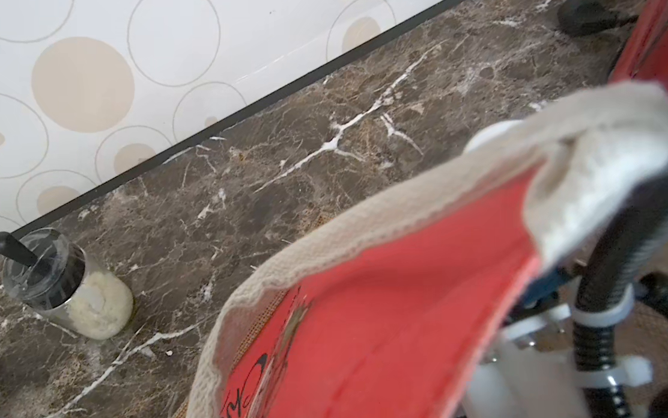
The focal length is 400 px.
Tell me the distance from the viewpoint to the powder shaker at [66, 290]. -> Measured from the camera, the powder shaker at [66, 290] is 298 millimetres away.
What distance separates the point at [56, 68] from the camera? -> Seen from the camera, the point at [56, 68] lies at a depth of 393 millimetres.
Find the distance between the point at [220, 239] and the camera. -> Along the camera's viewing axis, the point at [220, 239] is 423 millimetres out.
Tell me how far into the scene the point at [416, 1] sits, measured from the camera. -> The range from the camera to the point at [416, 1] is 590 millimetres.
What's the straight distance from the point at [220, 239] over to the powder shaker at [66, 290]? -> Measured point to point, the point at [220, 239] and the powder shaker at [66, 290] are 161 millimetres apart.
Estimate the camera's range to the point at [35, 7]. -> The camera depth at the point at [35, 7] is 352 millimetres.
